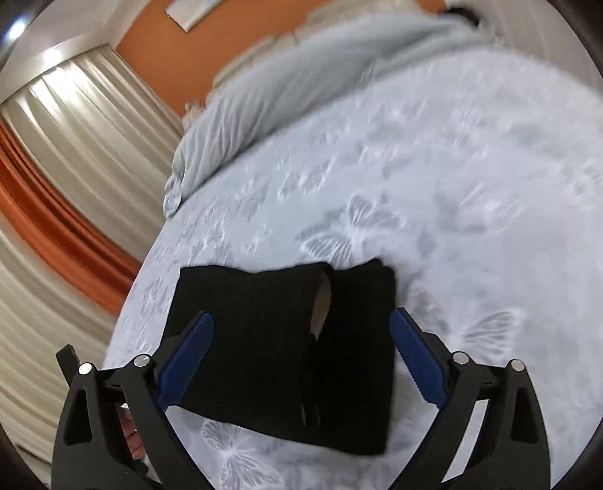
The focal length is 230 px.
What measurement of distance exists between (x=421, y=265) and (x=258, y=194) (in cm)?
40.7

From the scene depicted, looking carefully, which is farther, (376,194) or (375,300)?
(376,194)

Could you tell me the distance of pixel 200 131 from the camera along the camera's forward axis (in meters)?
0.817

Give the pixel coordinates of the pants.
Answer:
(286, 350)

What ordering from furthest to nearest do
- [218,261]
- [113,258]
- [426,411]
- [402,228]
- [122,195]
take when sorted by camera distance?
1. [122,195]
2. [113,258]
3. [218,261]
4. [402,228]
5. [426,411]

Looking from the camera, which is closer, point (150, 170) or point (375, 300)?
point (375, 300)

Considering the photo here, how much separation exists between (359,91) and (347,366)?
79.1 cm

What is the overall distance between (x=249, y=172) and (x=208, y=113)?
40.7cm

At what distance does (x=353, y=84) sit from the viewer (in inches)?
25.75

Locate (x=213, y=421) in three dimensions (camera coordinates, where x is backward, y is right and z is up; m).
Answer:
(-0.214, -0.110, -0.222)

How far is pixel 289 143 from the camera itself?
63.7cm

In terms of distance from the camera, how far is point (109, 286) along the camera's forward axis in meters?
1.121

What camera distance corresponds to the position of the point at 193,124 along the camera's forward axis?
0.841m

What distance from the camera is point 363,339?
0.181 metres

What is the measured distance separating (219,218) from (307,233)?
0.336 metres

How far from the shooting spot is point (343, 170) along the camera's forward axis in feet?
1.244

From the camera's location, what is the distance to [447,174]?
0.244 meters

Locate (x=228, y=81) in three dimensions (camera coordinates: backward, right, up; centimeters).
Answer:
(-142.9, -56.1, 128.8)
